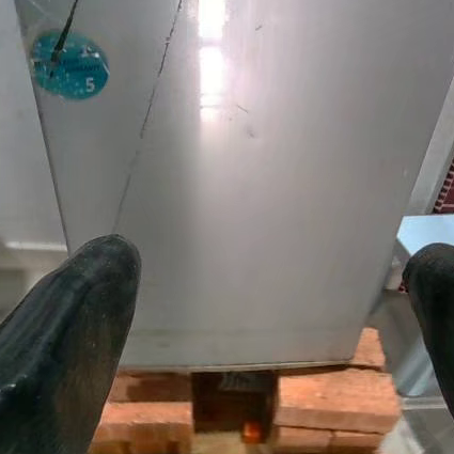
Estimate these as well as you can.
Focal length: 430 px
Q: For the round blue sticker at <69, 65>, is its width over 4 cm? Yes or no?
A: Yes
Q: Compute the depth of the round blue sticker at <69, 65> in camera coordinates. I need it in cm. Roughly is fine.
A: 41 cm
